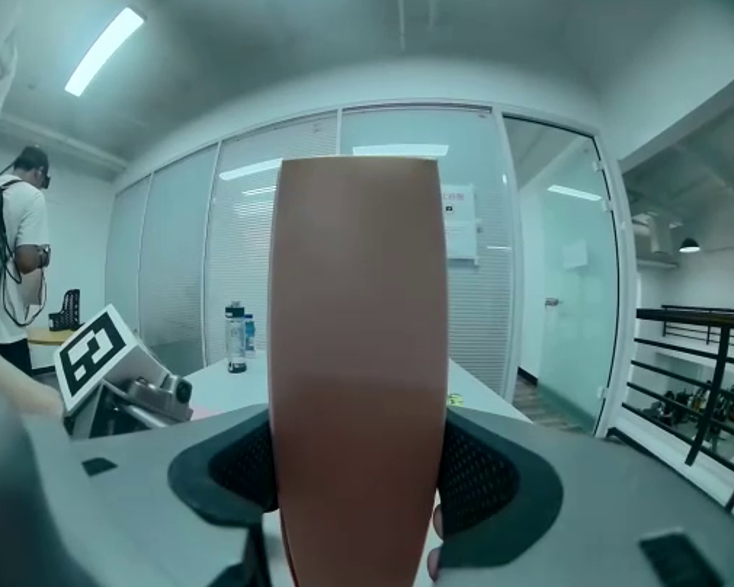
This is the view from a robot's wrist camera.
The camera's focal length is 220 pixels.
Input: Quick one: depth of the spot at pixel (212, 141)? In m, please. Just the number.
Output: 1.50
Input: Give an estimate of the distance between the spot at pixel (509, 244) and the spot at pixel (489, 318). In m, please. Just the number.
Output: 0.47
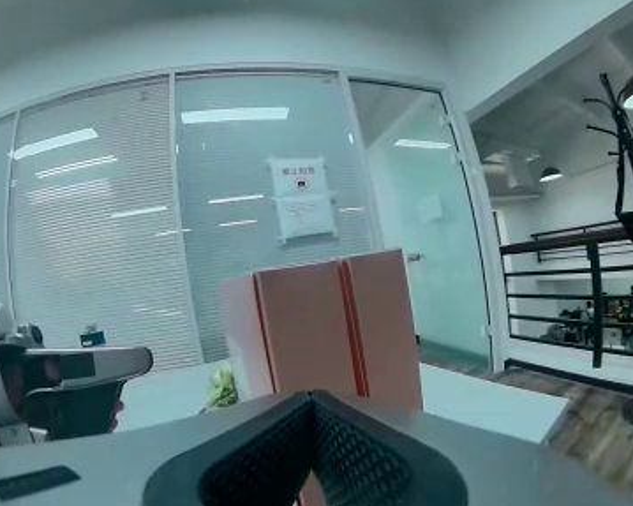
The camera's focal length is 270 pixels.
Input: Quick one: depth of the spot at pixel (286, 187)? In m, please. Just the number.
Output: 1.50
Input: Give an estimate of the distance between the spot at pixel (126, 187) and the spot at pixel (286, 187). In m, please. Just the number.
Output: 0.90
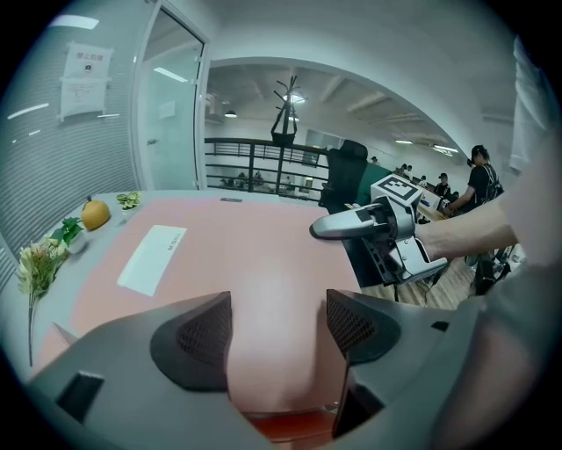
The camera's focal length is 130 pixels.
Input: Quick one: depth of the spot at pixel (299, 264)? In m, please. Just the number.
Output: 0.11
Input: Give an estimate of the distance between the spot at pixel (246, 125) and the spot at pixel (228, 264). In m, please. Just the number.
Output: 5.08
